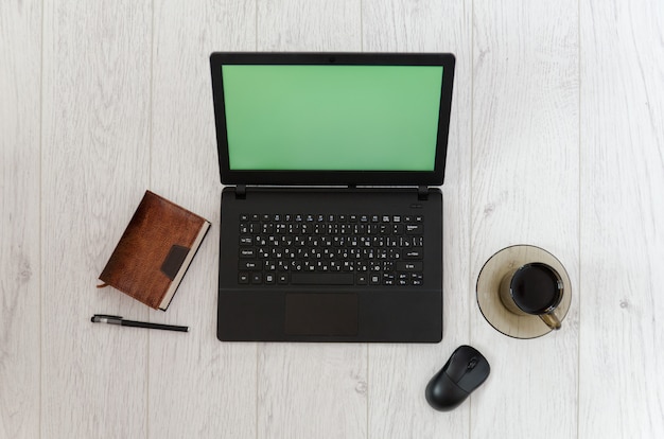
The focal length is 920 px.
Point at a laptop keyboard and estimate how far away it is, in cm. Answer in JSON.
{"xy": [331, 249], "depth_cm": 138.2}
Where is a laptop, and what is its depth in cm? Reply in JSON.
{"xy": [331, 195], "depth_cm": 139.0}
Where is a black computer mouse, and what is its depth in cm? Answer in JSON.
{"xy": [457, 379], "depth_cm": 135.9}
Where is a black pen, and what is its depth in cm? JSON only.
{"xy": [134, 322], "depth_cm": 140.0}
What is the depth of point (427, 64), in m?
1.292
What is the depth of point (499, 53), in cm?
143.0
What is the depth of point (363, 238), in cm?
138.2
